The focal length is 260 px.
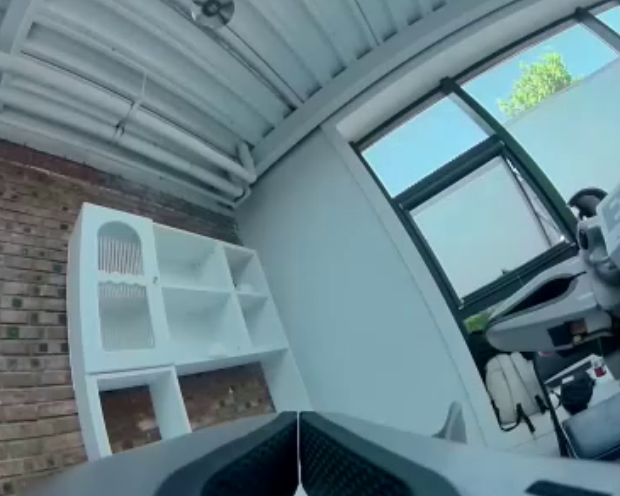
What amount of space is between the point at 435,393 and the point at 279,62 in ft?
7.421

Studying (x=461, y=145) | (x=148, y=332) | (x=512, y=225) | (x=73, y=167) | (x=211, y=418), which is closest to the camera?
(x=148, y=332)

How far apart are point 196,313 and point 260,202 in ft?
3.622

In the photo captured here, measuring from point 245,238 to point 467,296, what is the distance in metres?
1.668

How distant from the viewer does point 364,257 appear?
153.1cm

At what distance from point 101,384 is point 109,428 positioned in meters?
0.274

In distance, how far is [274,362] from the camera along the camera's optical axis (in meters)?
1.345

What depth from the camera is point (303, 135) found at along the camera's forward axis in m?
1.972

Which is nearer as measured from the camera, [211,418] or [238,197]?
[211,418]

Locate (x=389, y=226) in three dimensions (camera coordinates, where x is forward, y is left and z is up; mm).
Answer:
(1518, -475, 132)

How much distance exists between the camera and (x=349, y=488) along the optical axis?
0.062m

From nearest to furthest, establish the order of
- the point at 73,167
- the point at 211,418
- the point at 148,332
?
the point at 148,332
the point at 211,418
the point at 73,167

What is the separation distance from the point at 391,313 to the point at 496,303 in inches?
28.18

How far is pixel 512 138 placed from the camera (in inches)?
57.57

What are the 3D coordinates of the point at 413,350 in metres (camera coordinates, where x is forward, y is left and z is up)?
(1.248, -0.560, -0.534)

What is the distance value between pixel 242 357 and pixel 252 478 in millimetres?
1146

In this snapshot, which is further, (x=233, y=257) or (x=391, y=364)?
(x=233, y=257)

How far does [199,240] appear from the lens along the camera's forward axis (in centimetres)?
126.2

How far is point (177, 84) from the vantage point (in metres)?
1.438

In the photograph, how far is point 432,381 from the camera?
115.9cm

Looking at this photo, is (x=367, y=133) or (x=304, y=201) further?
(x=367, y=133)

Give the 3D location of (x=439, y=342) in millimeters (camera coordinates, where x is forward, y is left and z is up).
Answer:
(1209, -682, -474)

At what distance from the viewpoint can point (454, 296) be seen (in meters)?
1.484
